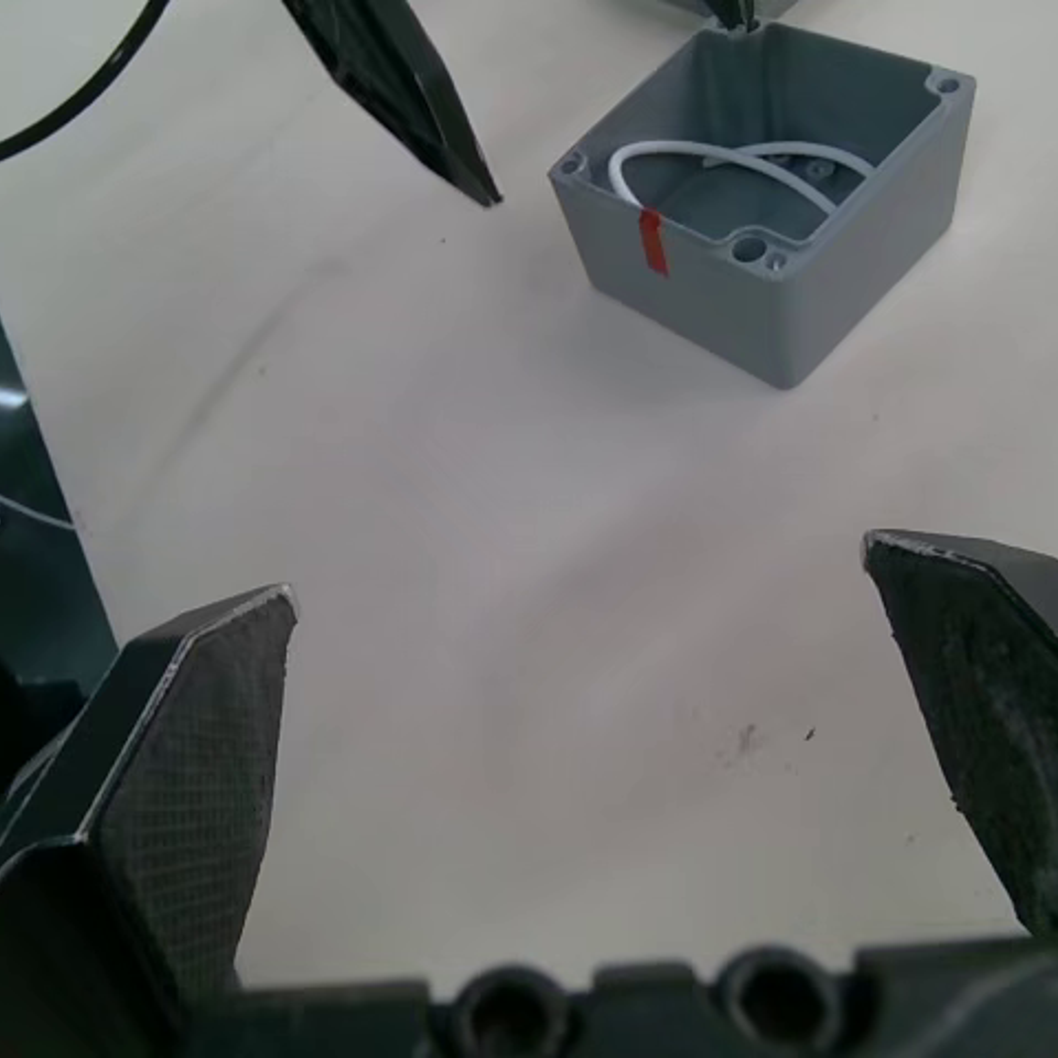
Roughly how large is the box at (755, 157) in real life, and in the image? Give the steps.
Actual size ≈ 8.3 cm
Edges: (659, 66), (891, 286)
Apparent size = √((891 − 659)² + (286 − 66)²) = 320 px
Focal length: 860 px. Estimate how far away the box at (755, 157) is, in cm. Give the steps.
Depth = focal length × actual size ÷ apparent size = 860 × 8.3 ÷ 320 = 22.3 cm
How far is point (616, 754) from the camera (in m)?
0.182
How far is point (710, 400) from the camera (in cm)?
21.8
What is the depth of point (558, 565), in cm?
20.6
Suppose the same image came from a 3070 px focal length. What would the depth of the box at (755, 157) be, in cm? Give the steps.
Depth = focal length × actual size ÷ apparent size = 3070 × 8.3 ÷ 320 = 79.6 cm
